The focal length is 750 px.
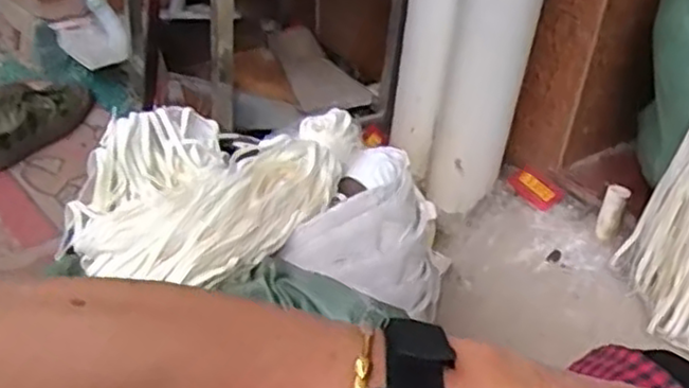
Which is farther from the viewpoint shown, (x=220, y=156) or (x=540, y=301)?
(x=540, y=301)

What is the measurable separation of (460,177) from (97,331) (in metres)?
0.950

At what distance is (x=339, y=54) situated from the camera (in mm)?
1615

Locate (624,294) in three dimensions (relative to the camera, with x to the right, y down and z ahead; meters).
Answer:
(0.379, 0.135, 1.009)

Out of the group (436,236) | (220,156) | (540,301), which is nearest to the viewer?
(220,156)

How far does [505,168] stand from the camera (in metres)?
1.233

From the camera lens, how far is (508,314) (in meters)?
1.045

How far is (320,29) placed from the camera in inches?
62.41

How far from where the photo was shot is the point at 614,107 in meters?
1.179

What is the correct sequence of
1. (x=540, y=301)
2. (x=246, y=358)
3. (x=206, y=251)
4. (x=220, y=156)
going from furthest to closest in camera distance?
(x=540, y=301), (x=220, y=156), (x=206, y=251), (x=246, y=358)

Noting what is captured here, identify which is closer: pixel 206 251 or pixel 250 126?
pixel 206 251

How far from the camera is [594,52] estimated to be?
1.063 meters

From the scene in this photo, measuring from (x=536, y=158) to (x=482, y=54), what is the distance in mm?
222

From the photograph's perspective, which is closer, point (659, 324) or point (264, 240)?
point (264, 240)

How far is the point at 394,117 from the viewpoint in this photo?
1279mm

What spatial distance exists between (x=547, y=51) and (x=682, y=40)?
224 millimetres

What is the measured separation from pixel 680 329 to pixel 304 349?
78.0 cm

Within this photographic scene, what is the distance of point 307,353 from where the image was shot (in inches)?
10.46

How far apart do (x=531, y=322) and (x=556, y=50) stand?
397mm

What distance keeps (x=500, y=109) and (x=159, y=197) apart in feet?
1.787

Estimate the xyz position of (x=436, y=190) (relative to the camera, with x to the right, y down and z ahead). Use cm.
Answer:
(14.8, -0.6, 120.4)

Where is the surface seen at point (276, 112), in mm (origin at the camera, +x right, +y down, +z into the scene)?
(-108, -129, 1204)

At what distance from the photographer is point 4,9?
1.620 meters
